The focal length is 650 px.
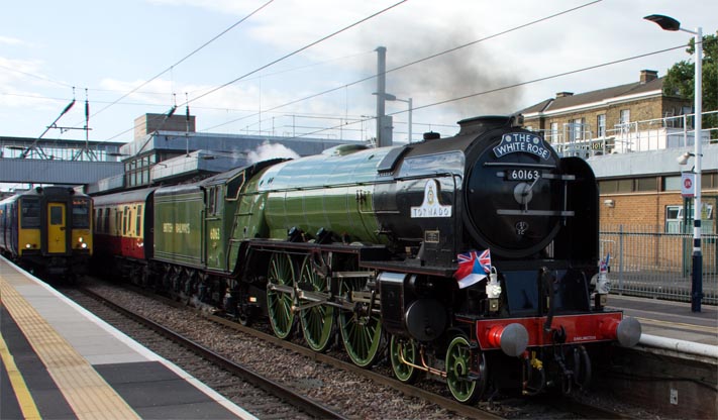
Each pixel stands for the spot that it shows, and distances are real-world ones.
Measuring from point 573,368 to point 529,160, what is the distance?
233 cm

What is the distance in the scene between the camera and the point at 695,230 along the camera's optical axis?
1238 centimetres

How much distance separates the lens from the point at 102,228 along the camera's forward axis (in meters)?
25.0

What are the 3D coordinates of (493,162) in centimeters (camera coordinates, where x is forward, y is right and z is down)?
(715, 147, -53)

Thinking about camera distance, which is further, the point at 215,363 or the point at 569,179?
the point at 215,363

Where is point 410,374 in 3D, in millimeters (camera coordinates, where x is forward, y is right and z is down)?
(7848, 620, 1975)

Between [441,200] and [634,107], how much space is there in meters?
34.2

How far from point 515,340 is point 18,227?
19.4 metres

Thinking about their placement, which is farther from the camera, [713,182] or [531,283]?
[713,182]

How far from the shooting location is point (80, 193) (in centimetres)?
2208

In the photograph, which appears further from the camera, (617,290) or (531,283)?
(617,290)

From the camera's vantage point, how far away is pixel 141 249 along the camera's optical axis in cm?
1878

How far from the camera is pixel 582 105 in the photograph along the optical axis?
1569 inches

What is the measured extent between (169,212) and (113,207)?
767 cm

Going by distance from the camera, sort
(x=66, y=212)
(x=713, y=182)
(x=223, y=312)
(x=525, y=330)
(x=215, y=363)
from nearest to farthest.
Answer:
(x=525, y=330) → (x=215, y=363) → (x=223, y=312) → (x=713, y=182) → (x=66, y=212)

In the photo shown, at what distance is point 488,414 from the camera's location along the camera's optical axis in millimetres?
6508

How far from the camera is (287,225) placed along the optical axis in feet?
36.0

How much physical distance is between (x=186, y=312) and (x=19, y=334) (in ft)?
17.3

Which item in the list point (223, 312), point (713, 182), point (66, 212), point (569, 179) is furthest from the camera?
point (66, 212)

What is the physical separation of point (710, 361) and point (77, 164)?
5334cm

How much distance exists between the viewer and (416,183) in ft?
25.0

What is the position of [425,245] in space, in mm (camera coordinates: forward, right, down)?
(7309, 747, 402)

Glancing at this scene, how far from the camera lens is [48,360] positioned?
8.02 meters
